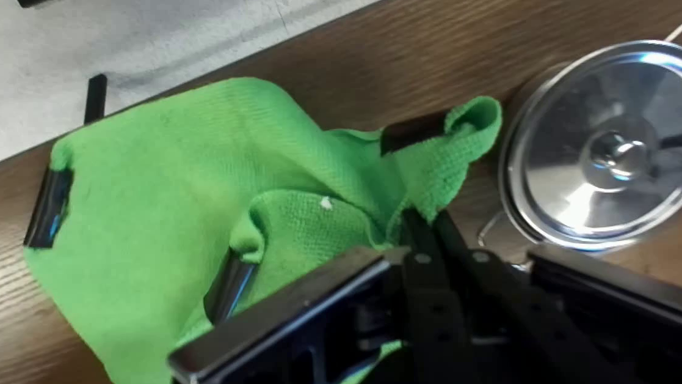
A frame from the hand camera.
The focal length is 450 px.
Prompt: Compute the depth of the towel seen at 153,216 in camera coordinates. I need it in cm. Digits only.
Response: 22.3

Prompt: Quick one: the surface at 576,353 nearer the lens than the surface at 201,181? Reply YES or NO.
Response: YES

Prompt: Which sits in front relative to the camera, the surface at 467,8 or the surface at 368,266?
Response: surface at 368,266

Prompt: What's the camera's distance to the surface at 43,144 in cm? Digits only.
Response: 22.2

